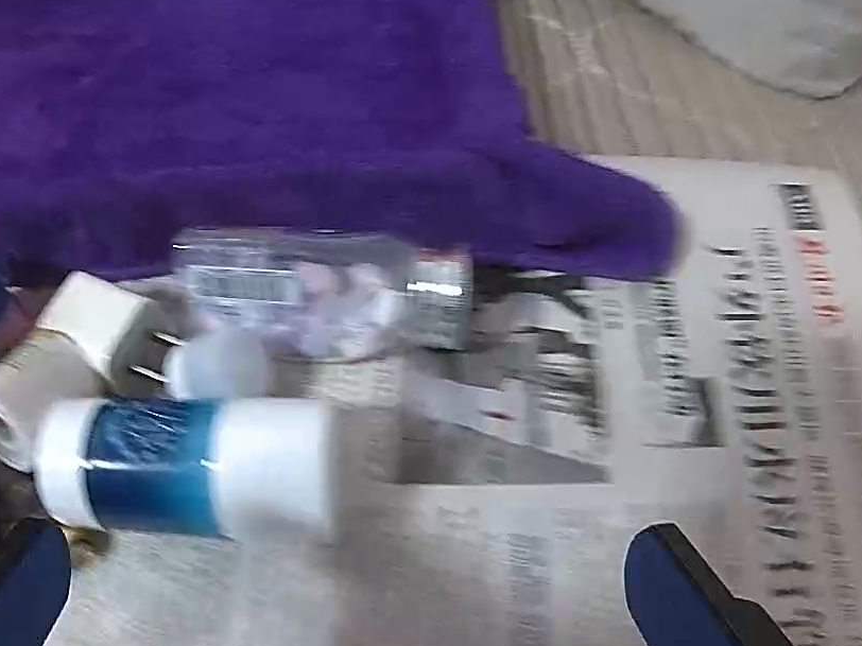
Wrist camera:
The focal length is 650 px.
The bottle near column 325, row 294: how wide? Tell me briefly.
Something like 36 millimetres.
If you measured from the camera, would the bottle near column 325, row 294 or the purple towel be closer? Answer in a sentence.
The bottle is the nearer one.
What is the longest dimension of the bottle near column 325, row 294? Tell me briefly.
Roughly 77 millimetres.
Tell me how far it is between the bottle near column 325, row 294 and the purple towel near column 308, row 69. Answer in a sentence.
It's about 133 millimetres.
